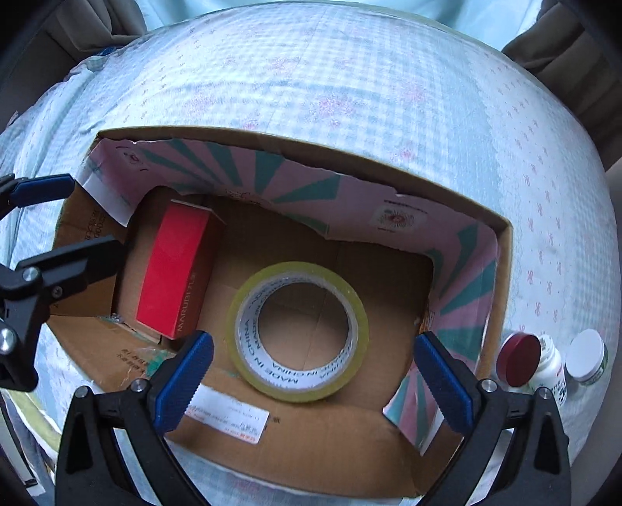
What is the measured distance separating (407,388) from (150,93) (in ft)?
1.647

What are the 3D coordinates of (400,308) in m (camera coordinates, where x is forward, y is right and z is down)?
(0.181, 0.072, 0.033)

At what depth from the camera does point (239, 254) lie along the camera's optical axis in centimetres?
19.2

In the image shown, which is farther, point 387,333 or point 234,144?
point 387,333

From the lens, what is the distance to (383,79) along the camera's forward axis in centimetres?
21.3

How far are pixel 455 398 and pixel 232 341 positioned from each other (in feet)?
0.447

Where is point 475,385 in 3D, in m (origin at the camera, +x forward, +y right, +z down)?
(0.064, 0.061, 0.044)

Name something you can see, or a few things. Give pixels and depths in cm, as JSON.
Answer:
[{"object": "red MARUBI carton", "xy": [177, 273], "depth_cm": 15.7}, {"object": "open cardboard box", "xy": [319, 448], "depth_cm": 11.2}]

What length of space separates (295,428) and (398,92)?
335 mm

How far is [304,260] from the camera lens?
189 millimetres

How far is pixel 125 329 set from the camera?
0.175 metres

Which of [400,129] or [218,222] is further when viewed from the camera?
[400,129]

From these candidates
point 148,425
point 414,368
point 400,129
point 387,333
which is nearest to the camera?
point 148,425

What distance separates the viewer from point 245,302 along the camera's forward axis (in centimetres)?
15.4

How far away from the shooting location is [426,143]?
199 mm

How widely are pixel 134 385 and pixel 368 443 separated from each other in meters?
0.140

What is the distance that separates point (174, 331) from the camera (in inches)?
5.98

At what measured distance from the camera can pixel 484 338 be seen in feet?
0.300
